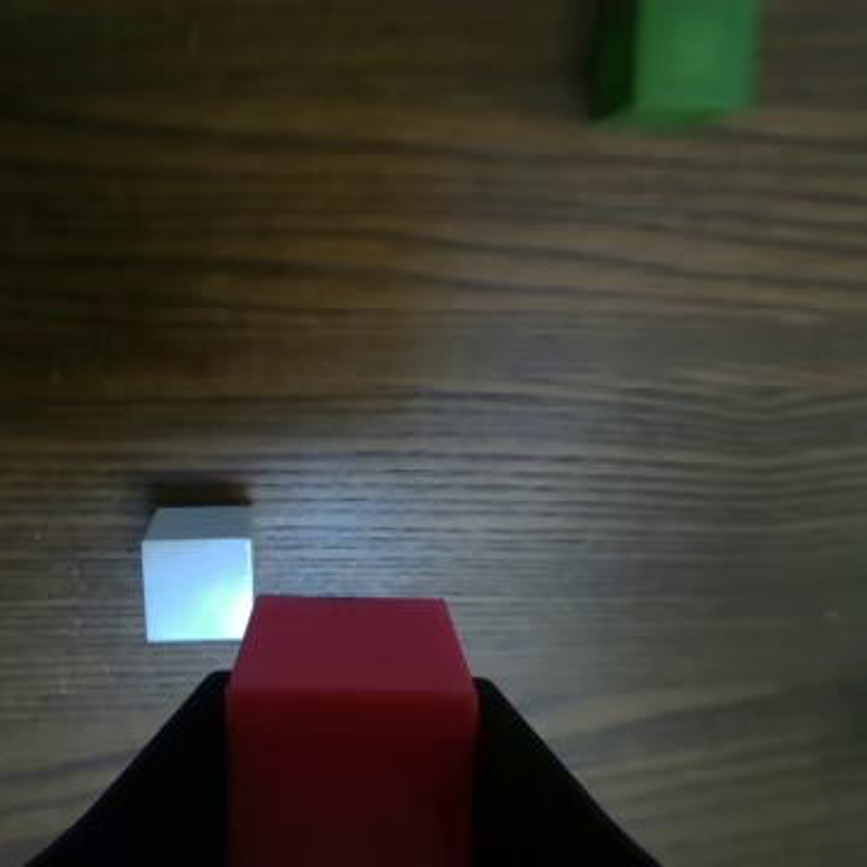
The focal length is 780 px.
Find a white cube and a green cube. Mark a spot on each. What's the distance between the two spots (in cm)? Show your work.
White cube: pixel (198, 550), depth ≈ 17.9 cm
Green cube: pixel (675, 44), depth ≈ 17.4 cm
Gap across the image ≈ 15.7 cm
Depth gap = 17.9 - 17.4 = 0.5 cm
Straight-line distance = sqrt(gap across the image^2 + depth gap^2) = sqrt(15.7^2 + 0.5^2) = 15.7 cm
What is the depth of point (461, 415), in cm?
21.0
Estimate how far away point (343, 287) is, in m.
0.20
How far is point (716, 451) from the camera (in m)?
0.22
